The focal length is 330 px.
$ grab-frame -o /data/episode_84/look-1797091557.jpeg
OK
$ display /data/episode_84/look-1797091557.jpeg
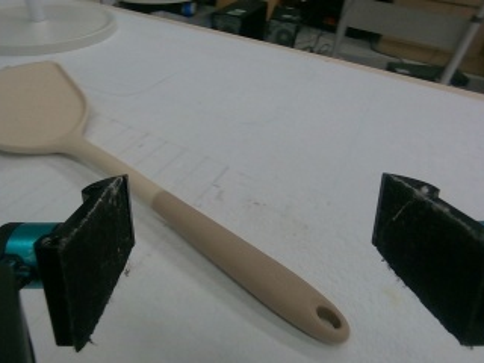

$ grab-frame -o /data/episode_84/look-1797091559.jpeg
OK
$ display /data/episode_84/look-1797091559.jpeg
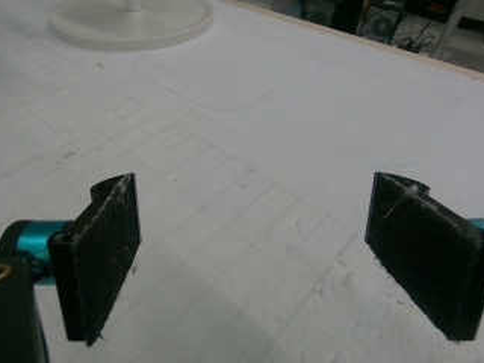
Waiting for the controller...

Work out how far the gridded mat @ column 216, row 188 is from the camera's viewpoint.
212mm
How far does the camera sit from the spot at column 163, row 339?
143mm
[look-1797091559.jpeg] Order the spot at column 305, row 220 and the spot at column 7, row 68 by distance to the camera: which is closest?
the spot at column 305, row 220
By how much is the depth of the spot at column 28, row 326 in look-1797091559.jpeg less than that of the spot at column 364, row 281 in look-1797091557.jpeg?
135mm
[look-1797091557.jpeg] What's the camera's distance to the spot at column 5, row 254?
67mm
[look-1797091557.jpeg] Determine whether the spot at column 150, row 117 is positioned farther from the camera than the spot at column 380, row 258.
yes
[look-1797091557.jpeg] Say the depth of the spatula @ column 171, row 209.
188mm
